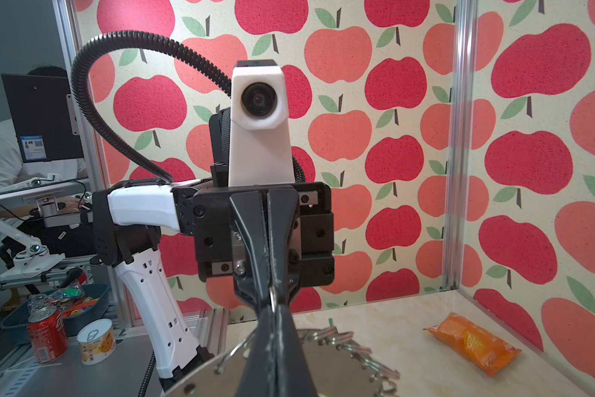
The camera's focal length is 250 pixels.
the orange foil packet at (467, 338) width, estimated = 7.6 centimetres
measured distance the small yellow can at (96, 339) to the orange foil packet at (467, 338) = 87.0 centimetres
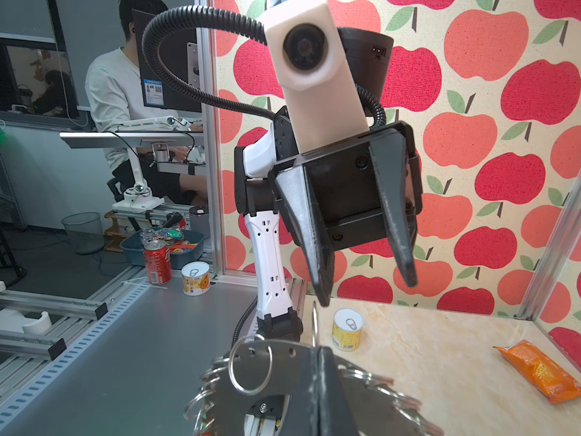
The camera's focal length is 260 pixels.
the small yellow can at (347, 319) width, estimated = 6.8 centimetres
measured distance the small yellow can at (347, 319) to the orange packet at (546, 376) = 44.4 centimetres
